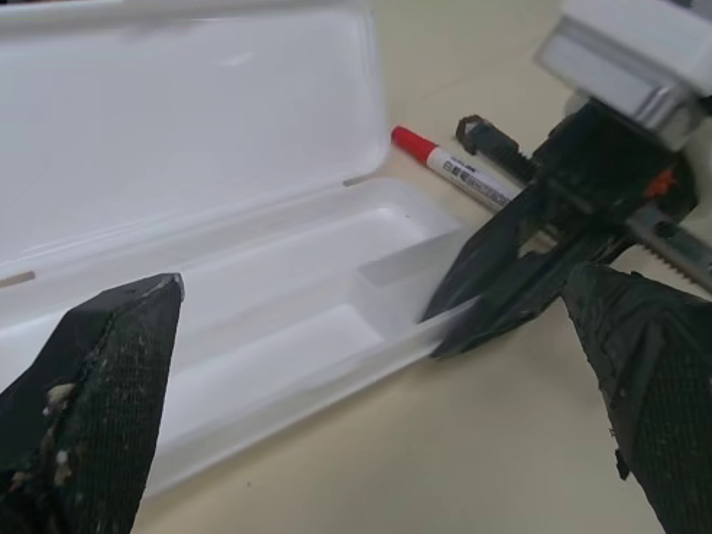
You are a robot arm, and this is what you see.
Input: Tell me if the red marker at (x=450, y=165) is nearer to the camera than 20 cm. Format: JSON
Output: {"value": false}
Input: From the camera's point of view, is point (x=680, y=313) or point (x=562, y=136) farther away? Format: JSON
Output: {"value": "point (x=562, y=136)"}
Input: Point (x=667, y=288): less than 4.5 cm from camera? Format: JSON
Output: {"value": false}
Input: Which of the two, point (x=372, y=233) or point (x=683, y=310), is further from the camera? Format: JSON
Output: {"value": "point (x=372, y=233)"}
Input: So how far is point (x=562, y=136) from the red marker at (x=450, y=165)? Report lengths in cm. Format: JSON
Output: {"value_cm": 14.5}
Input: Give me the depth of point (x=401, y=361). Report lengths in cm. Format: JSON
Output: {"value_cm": 22.3}
